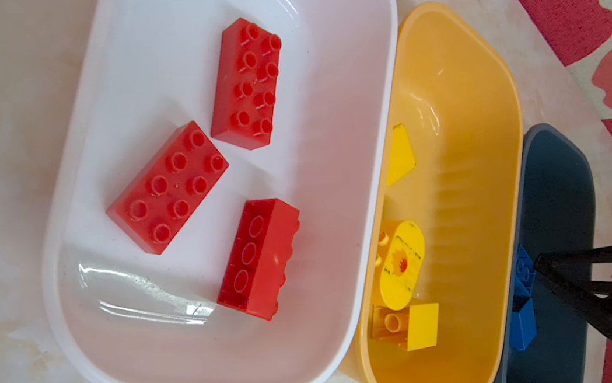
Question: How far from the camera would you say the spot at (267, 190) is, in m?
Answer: approximately 0.264 metres

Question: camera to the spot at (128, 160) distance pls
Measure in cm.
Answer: approximately 20.0 centimetres

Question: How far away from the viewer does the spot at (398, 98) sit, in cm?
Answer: approximately 36.4 centimetres

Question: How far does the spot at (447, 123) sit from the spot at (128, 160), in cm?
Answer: approximately 29.2 centimetres

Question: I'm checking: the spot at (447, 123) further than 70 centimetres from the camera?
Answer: nope

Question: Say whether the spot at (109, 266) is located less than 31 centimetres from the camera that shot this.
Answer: yep

